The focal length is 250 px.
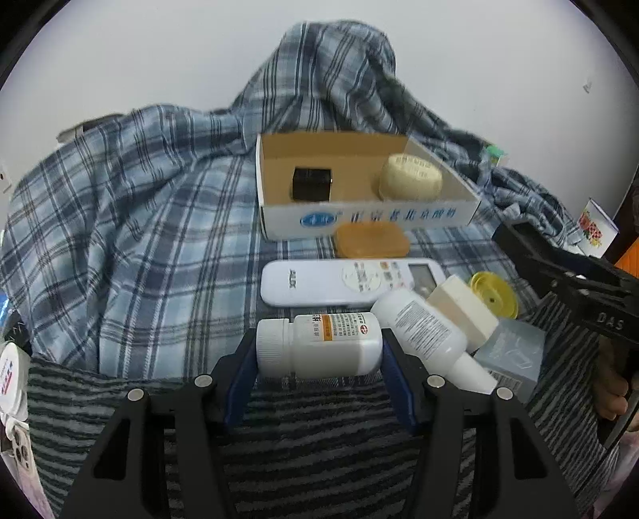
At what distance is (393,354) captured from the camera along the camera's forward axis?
0.303 feet

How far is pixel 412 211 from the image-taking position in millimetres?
221

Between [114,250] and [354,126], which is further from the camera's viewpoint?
[354,126]

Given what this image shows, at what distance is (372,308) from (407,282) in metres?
0.049

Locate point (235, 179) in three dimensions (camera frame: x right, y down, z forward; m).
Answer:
(-0.103, -0.111, 0.276)

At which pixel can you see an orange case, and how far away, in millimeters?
(371, 239), 205 millimeters

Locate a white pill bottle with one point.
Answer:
(319,343)

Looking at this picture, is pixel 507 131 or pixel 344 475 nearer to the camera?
pixel 344 475

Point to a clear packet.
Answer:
[511,353]

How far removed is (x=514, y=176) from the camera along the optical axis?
0.369m

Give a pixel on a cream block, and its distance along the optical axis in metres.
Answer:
(465, 313), 0.126 metres

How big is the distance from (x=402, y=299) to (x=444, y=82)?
0.581 metres

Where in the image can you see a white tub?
(8, 375)

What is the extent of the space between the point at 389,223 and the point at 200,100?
0.423m

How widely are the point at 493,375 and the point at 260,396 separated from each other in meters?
0.133

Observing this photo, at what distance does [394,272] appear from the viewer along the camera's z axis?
0.596 ft

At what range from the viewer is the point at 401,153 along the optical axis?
0.357m

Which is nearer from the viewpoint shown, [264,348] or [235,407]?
[235,407]

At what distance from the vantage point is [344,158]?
0.340 metres

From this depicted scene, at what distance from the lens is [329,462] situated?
80mm

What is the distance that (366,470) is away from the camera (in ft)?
0.256

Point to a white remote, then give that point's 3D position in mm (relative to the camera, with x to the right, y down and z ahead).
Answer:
(351, 282), at (23, 9, 173)

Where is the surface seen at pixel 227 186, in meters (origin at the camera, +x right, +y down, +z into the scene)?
(-0.109, -0.098, 0.265)
